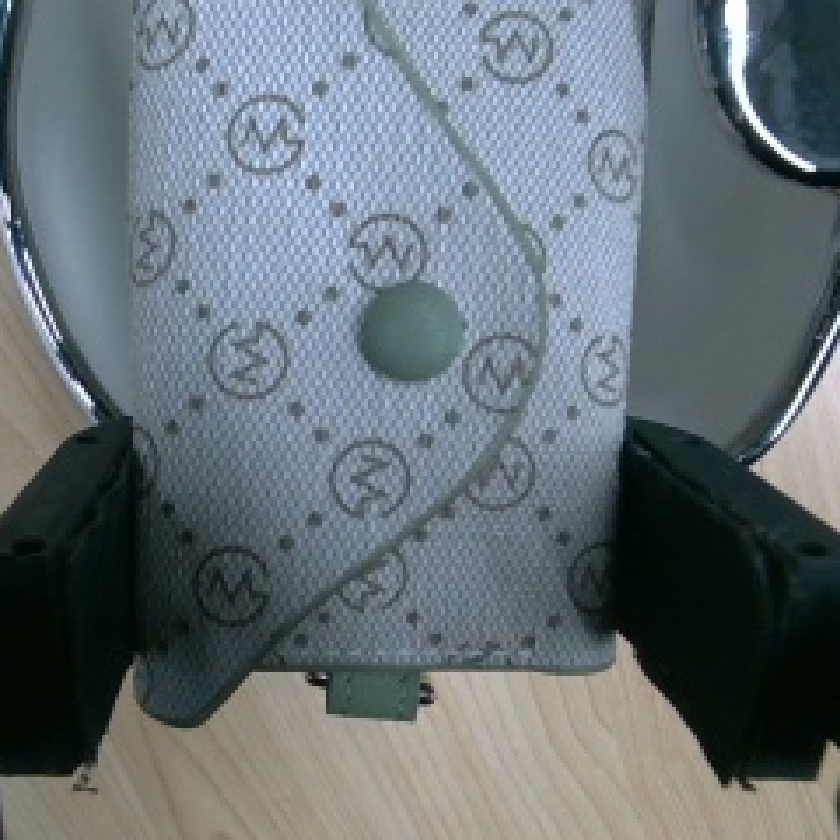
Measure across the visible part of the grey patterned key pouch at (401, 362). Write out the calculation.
Actual size ≈ 5.2 cm
Edges: (138, 362), (624, 362)
Size in pixels = 624 - 138 = 486 px
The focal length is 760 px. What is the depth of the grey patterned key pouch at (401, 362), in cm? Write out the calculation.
Distance from the camera = focal length · actual size / size in pixels = 760 · 5.2 / 486 = 8.1 cm
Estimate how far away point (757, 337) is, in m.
0.118
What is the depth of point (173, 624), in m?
0.085
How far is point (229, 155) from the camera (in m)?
0.077
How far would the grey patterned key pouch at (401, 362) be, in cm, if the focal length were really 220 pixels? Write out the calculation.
Distance from the camera = focal length · actual size / size in pixels = 220 · 5.2 / 486 = 2.4 cm
